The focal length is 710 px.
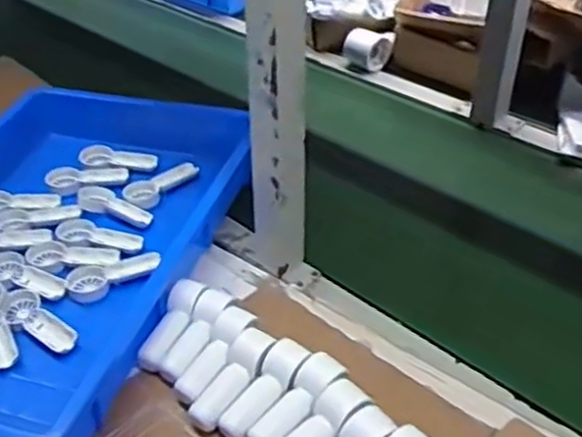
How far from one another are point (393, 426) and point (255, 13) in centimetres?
37.7

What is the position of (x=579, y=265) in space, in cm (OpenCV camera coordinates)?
(38.8, 6.5, 100.7)

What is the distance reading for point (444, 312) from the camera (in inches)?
37.79

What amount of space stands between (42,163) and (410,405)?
24.07 inches

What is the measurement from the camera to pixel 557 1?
1093 mm

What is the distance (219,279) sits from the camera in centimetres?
81.0

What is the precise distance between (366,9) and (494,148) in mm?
362

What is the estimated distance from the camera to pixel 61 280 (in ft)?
2.616

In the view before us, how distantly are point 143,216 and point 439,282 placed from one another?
1.292 feet

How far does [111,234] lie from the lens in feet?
2.824

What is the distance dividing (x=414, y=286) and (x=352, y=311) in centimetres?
18.6

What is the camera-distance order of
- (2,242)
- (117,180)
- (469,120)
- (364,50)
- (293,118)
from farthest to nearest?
1. (364,50)
2. (469,120)
3. (117,180)
4. (2,242)
5. (293,118)

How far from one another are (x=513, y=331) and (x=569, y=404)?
115 millimetres

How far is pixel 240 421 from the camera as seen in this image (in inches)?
25.29

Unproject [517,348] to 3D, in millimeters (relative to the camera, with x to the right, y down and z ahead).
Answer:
(296, 171, 967)

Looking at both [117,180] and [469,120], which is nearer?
[117,180]

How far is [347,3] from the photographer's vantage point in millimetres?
1278

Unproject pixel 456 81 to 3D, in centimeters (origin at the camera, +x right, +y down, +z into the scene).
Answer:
(27.0, -22.3, 121.1)

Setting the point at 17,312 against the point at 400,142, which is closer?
the point at 17,312

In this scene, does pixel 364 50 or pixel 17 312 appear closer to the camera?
pixel 17 312

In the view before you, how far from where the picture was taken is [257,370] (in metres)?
0.663

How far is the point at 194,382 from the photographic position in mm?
669

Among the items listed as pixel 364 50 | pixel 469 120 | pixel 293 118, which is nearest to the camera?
pixel 293 118
